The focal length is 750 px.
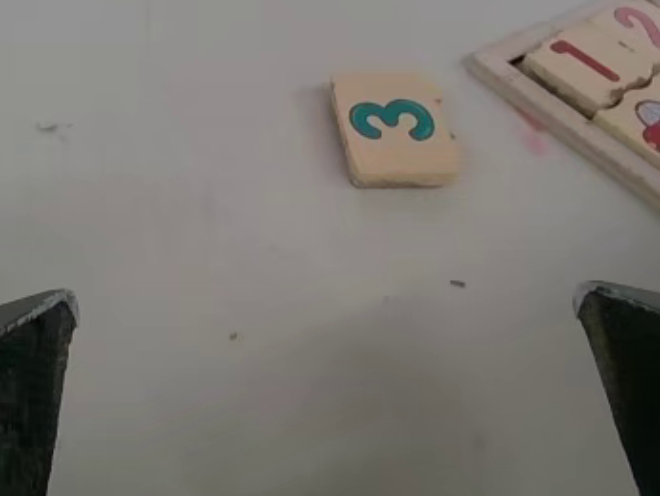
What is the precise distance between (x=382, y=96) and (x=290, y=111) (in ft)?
0.079

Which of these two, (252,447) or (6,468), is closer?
(6,468)

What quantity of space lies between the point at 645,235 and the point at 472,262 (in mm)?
49

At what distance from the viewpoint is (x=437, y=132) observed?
0.611 feet

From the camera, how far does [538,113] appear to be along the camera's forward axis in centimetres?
20.9

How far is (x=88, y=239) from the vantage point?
146 mm

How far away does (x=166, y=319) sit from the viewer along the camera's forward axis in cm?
13.9

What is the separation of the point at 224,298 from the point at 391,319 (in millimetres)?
34

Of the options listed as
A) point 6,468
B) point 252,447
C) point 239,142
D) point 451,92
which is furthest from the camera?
point 451,92

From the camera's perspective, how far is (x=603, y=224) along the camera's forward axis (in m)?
0.187

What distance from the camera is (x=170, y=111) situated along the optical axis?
0.175 meters

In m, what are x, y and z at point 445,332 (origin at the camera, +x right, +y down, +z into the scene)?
(0.023, 0.017, 0.153)

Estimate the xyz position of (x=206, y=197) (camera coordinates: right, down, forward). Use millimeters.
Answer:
(-27, -11, 161)

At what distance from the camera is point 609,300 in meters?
0.097

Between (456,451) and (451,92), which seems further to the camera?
(451,92)

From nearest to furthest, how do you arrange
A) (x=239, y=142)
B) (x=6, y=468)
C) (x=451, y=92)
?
(x=6, y=468) → (x=239, y=142) → (x=451, y=92)

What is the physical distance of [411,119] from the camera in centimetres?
18.8

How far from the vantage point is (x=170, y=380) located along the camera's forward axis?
13.1 cm

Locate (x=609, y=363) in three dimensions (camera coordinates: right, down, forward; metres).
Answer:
(0.035, 0.014, 0.097)

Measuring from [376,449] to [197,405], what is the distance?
3.2 centimetres

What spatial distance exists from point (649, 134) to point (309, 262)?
0.108 meters

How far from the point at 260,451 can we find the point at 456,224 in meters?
0.074

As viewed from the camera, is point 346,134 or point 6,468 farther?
point 346,134
